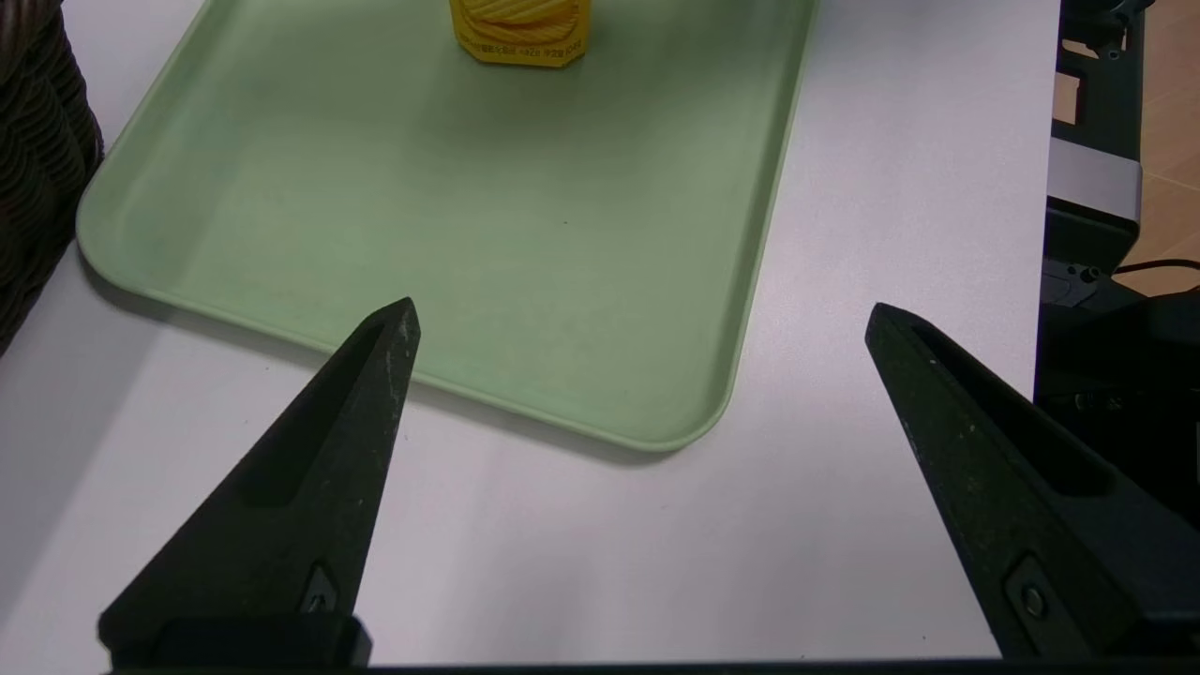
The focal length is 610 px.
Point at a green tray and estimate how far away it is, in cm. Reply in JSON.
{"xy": [348, 170], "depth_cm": 26.4}
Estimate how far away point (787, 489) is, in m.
0.249
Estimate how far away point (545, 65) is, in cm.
28.1
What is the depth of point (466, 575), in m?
0.226
